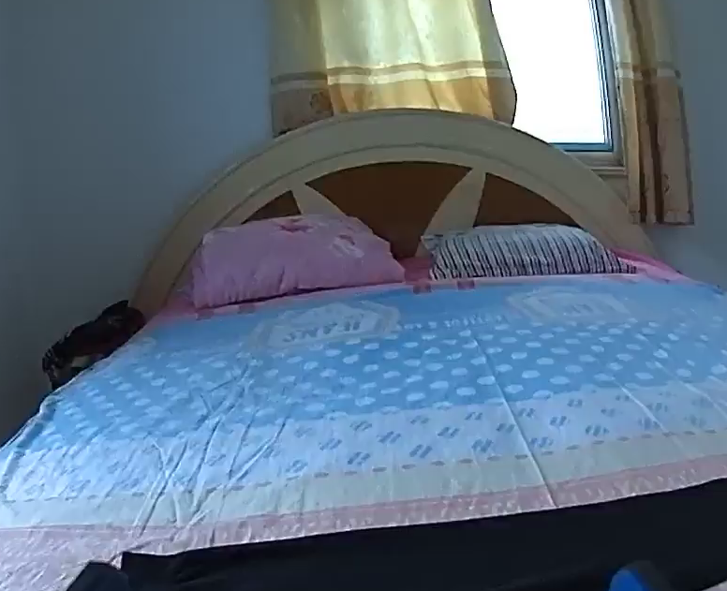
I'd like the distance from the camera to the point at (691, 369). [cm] Approximately 83 cm.
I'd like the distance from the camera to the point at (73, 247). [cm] Approximately 202 cm.
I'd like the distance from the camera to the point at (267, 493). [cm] Approximately 60 cm.
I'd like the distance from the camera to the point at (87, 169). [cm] Approximately 197 cm.
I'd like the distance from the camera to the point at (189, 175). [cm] Approximately 200 cm.
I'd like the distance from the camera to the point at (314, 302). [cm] Approximately 148 cm.
